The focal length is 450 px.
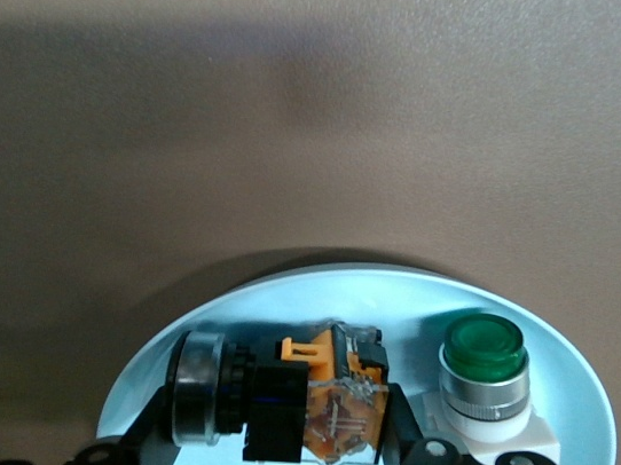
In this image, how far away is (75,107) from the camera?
0.12 metres

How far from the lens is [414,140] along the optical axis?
126 mm

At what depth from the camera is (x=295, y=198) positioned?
133mm

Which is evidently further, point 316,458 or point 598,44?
point 316,458

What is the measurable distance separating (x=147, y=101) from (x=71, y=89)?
2.1cm

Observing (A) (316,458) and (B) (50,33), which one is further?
(A) (316,458)

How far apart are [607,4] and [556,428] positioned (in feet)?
0.45

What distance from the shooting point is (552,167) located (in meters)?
0.13

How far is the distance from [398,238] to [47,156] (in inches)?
4.22

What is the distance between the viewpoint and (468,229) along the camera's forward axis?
0.14m

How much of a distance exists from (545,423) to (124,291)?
144 millimetres

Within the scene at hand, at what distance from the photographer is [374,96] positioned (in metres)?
0.12

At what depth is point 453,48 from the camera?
11.5cm

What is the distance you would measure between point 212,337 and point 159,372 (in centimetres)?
3.0

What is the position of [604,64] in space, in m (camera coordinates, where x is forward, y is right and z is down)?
(0.117, 0.078, -0.044)

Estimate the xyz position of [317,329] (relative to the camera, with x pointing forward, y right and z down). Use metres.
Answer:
(0.147, 0.002, 0.032)

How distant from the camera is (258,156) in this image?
5.03 inches

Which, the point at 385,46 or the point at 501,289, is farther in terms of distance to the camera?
the point at 501,289

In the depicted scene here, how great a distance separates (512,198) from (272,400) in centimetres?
9.3

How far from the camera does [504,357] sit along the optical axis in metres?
0.13

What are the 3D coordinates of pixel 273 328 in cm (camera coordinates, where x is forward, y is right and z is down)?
(14.8, -1.2, 3.2)
